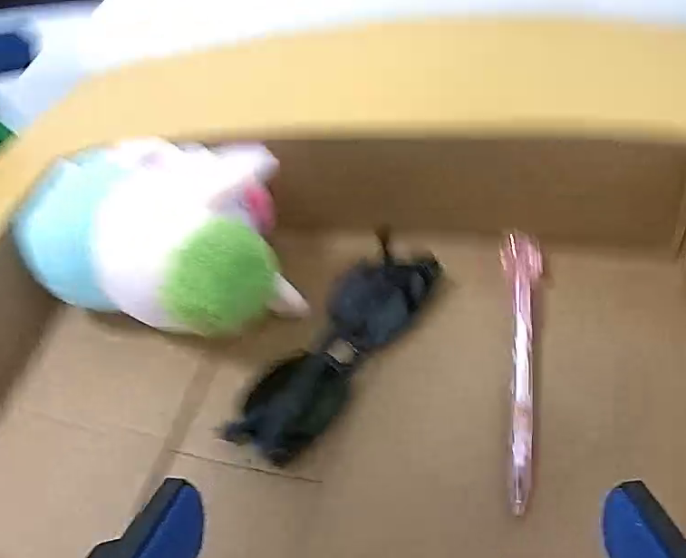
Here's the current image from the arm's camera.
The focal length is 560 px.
Q: Can you tell how far the spot at [355, 238] is from the camera? Report lengths in inches. Roughly is fine.
A: Estimated at 14 in.
Q: Which of these two is further from the camera: the spot at [445, 270], the spot at [75, 554]?
A: It would be the spot at [445, 270].
Q: Does the spot at [287, 262] or the spot at [661, 258] sit farther from the camera?
A: the spot at [287, 262]
Q: Which one is deeper in the image, the spot at [343, 258] or the spot at [667, 81]?
A: That's the spot at [667, 81].
Q: The spot at [445, 270] and the spot at [75, 554]: distance? Report lengths in inches. Roughly is fine.
A: 10 in
